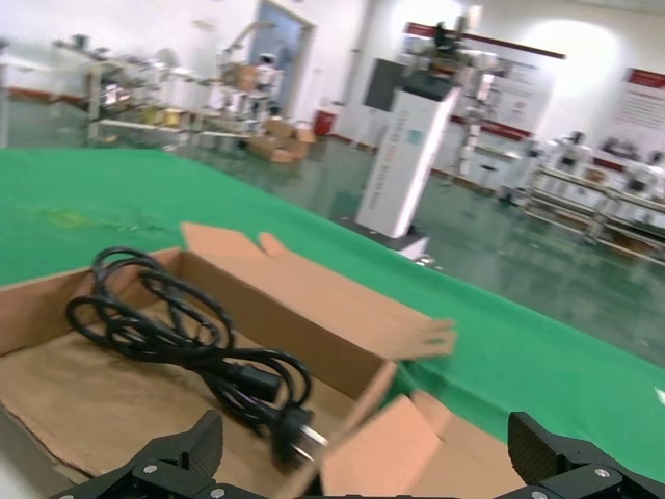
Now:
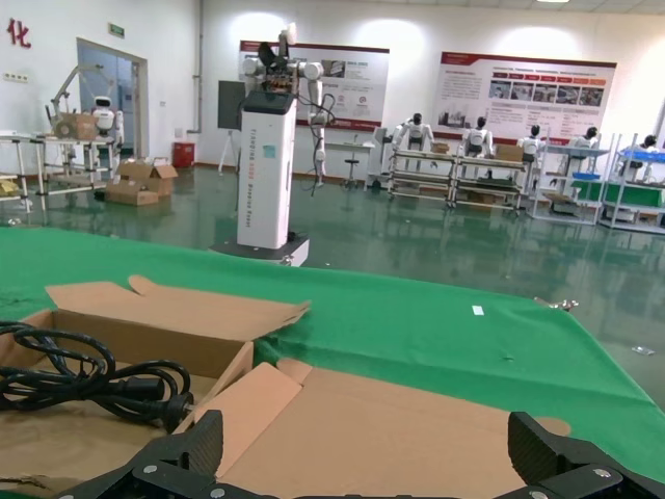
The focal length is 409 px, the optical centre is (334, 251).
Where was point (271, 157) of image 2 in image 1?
[415, 143]
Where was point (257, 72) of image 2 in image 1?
[424, 52]
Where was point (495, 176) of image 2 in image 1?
[654, 222]
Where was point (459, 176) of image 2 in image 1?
[609, 212]
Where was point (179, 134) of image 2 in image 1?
[324, 103]
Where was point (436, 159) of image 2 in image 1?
[587, 187]
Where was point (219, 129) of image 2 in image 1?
[363, 106]
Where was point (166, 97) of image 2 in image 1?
[323, 65]
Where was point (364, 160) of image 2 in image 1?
[502, 170]
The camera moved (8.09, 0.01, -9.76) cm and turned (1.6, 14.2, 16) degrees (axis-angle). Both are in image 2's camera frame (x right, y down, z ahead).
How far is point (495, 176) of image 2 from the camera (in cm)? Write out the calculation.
In image 1: (654, 222)
Lens distortion: small
Corrected for the turn = (654, 222) rotated by (-1.6, -14.2, -16) degrees = (500, 174)
Parallax in x = 500 - 495 = 5 px, too small to triangulate
Estimated depth ≈ 580.9 cm
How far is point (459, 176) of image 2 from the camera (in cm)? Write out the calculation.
In image 1: (609, 212)
Lens distortion: small
Corrected for the turn = (609, 212) rotated by (-1.6, -14.2, -16) degrees = (464, 175)
Parallax in x = 464 - 459 = 5 px, too small to triangulate
Estimated depth ≈ 589.8 cm
